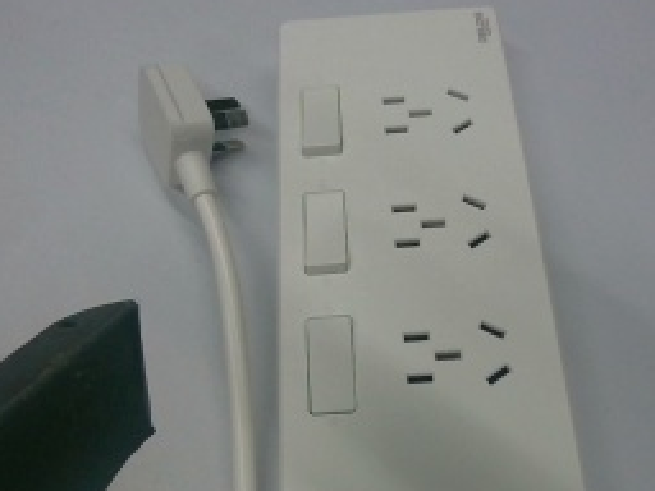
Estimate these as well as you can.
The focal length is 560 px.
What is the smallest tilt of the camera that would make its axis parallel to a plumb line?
25 degrees
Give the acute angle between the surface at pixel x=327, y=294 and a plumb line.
89 degrees
